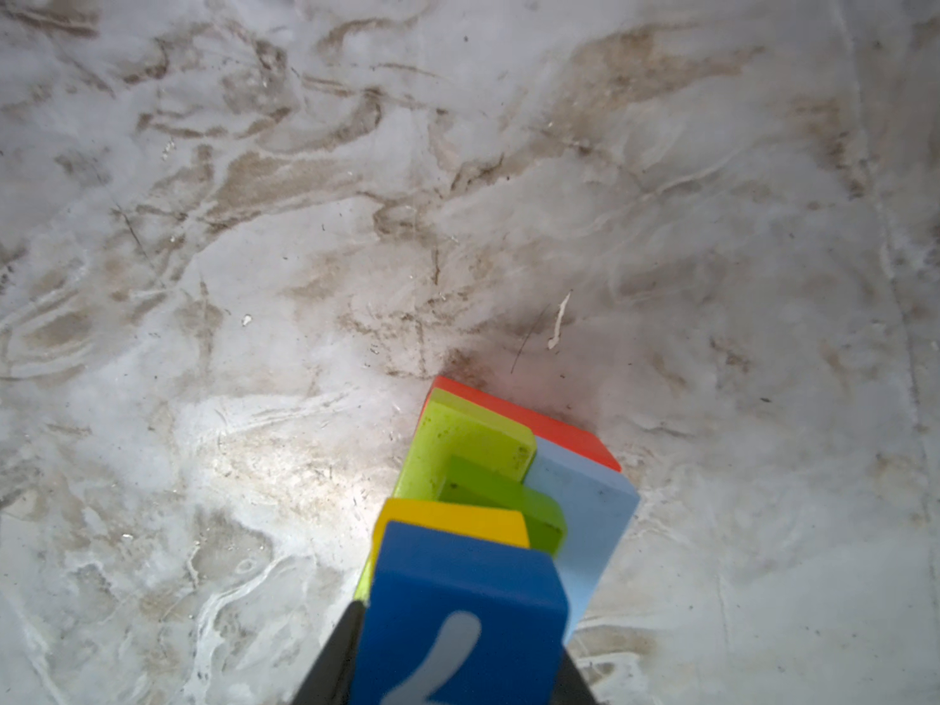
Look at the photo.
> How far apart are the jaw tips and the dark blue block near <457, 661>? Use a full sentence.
The dark blue block near <457, 661> lies roughly 3.1 centimetres from the fingertips.
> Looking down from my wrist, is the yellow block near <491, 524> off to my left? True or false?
False.
